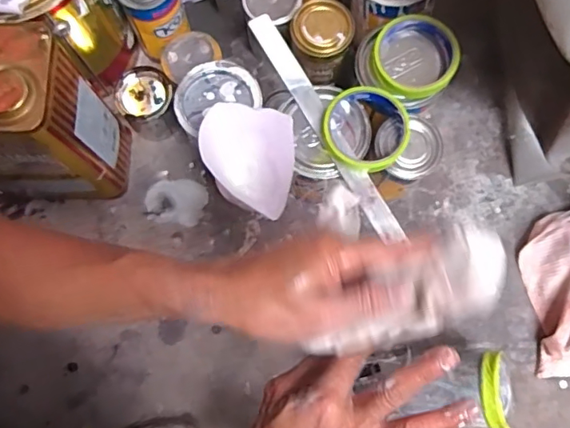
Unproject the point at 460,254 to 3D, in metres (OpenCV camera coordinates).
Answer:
(0.107, 0.024, 0.314)

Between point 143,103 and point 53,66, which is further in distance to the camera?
point 143,103

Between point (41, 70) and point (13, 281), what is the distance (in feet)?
0.699

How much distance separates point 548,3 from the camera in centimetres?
39.6

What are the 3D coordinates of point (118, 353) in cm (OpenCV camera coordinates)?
(-21.1, 17.7, 65.2)

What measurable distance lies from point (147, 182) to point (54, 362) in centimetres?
26.1

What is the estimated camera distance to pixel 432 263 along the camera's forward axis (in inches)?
12.52

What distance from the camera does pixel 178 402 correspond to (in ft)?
2.104

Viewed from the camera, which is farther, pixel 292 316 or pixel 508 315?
pixel 508 315

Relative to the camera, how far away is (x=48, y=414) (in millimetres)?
646

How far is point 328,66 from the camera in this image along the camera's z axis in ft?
2.047

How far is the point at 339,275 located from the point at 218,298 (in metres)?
0.076

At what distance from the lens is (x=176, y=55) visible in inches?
26.38

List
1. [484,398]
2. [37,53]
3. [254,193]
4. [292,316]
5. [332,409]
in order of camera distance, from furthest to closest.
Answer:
[254,193]
[484,398]
[37,53]
[332,409]
[292,316]

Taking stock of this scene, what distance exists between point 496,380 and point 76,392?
500 mm

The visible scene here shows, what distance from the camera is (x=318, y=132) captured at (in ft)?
1.843

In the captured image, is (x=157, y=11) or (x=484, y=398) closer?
(x=484, y=398)

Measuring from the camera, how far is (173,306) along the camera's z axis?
32.2 centimetres

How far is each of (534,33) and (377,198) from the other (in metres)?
0.349

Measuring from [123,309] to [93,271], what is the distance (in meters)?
0.032

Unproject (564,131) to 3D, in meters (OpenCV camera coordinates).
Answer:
(0.348, -0.103, 0.643)

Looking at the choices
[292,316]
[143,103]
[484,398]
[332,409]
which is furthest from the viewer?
[143,103]

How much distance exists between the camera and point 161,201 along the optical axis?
69.7cm
